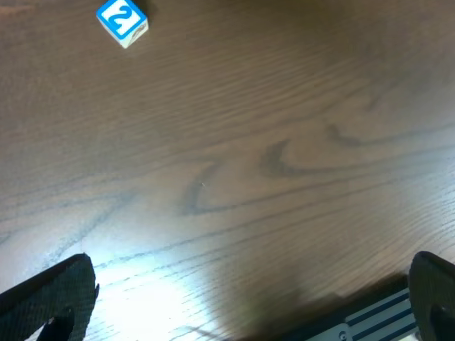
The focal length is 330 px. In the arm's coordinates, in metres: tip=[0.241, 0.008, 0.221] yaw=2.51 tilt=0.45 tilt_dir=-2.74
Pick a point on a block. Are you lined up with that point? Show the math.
Block: at (122, 17)
Spot straight below the gripper: (191, 183)
Offset right in the image ≈ -0.059 m
Offset up in the image ≈ 0.143 m
Image right, in the arm's axes = (cos(yaw), sin(yaw)) = (cos(2.51), sin(2.51)) = (-0.807, 0.590)
Image up, in the arm's axes = (-sin(yaw), cos(yaw)) = (-0.590, -0.807)
Move = offset right * image right + offset up * image up = -0.059 * (-0.807, 0.590) + 0.143 * (-0.590, -0.807) = (-0.037, -0.150) m
New position = tip + move = (0.241, 0.008) + (-0.037, -0.150) = (0.204, -0.142) m
Distance to move = sqrt((-0.037)^2 + (-0.150)^2) = 0.154 m
Lined up (within 0.02 m)? 0.154 >= 0.02, so no
